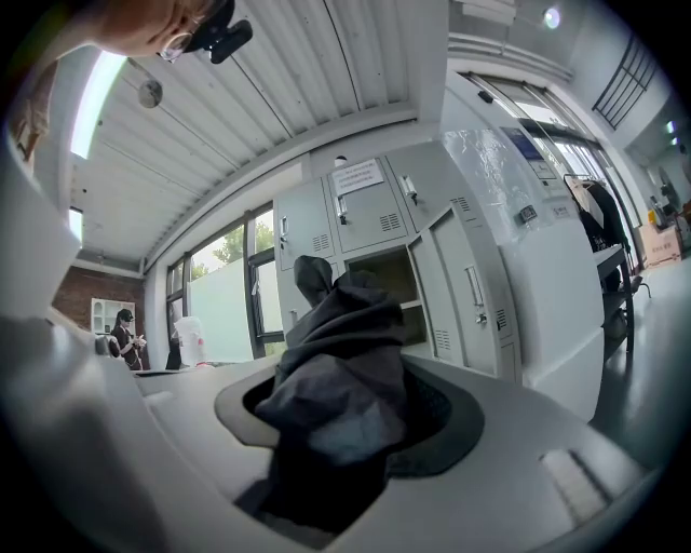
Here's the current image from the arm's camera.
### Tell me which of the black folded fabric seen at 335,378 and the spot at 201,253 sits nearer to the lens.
the black folded fabric seen at 335,378

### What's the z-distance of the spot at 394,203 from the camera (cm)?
about 60.3 centimeters

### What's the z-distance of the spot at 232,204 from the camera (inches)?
about 65.4 inches

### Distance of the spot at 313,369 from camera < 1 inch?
no

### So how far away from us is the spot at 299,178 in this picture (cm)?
about 156.6 centimeters

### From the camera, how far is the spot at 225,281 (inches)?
about 73.0 inches

